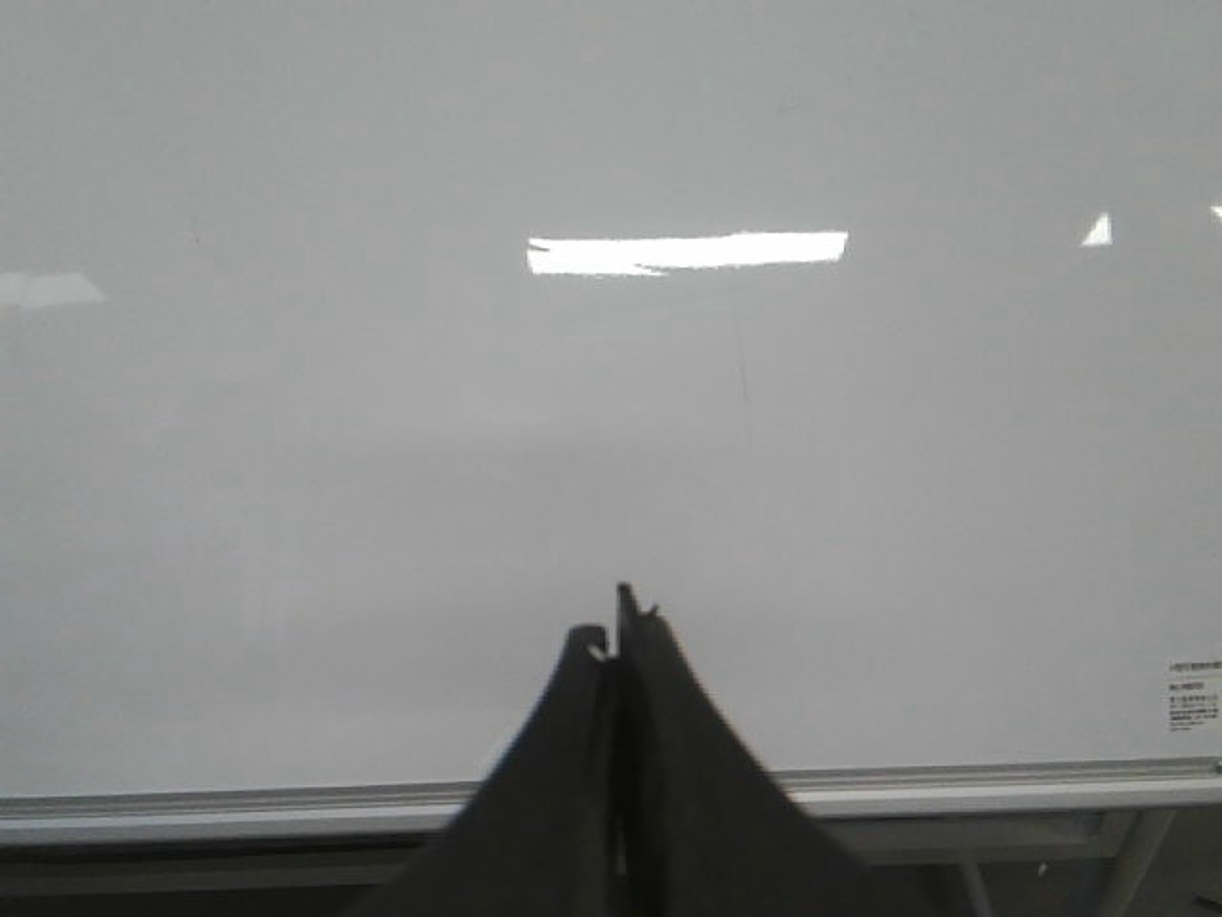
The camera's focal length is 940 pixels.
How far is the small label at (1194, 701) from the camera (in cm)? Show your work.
True size ≈ 2.7 cm
Edge pixels: (1194, 661), (1194, 730)
Size in the image = 730 − 661 = 69 px
Distance = focal length × true size / size in the image = 940 × 2.7 / 69 = 36.8 cm
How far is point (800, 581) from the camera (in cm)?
35.5
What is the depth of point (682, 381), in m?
0.347
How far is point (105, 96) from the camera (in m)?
0.343
